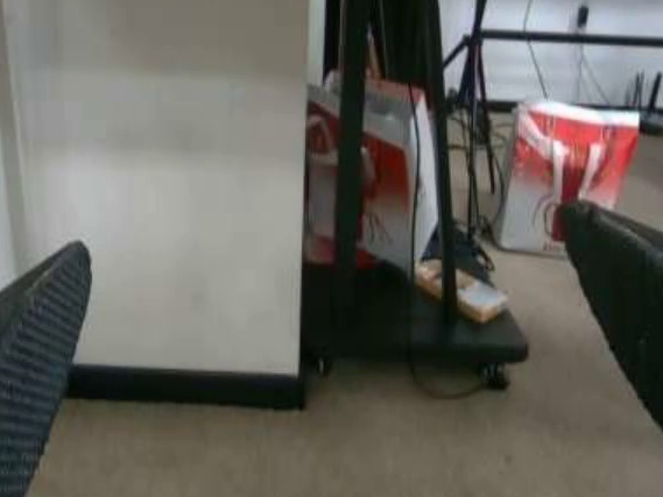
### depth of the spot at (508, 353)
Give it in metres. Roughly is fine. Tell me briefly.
Somewhere near 1.07 meters.

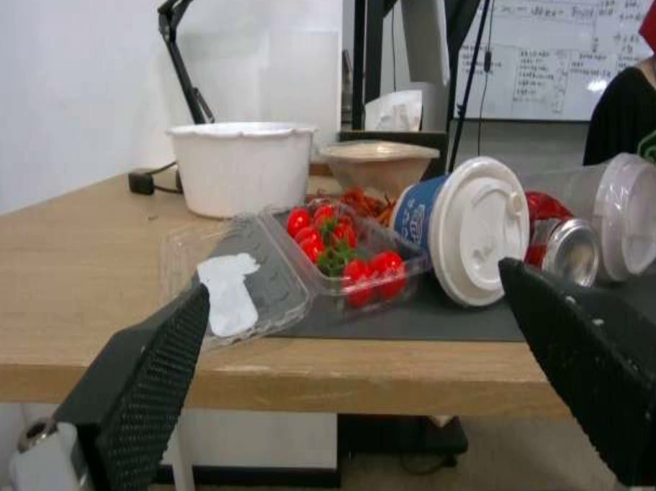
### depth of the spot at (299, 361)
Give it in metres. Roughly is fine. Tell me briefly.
Somewhere near 0.22 meters.

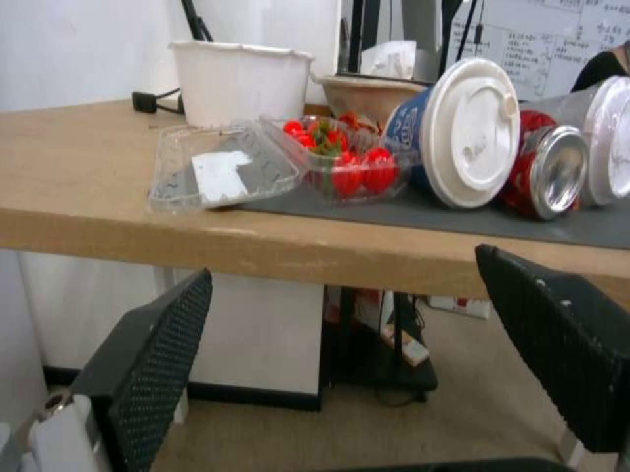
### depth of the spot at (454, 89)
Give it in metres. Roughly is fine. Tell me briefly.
Somewhere near 0.24 meters.

